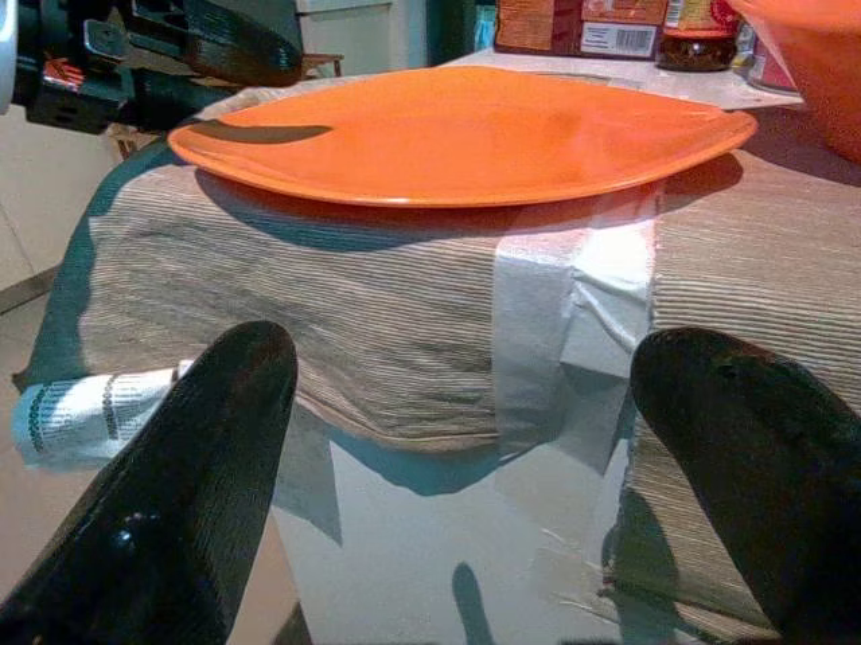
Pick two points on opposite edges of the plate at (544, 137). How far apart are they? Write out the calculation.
Actual size ≈ 21.2 cm
Edges: (168, 137), (748, 137)
Size in pixels = 748 - 168 = 580 px
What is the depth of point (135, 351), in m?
0.259
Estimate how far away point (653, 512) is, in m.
0.183
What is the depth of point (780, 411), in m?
0.068
